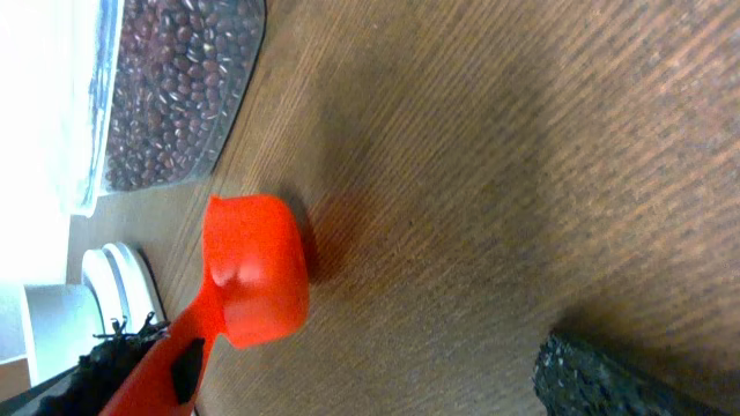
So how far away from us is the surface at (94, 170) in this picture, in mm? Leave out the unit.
164

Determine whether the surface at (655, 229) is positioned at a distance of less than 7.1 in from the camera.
yes

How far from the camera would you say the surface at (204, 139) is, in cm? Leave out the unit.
20.1

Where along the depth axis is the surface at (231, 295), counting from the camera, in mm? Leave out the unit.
131

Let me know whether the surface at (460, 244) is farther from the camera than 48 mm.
yes

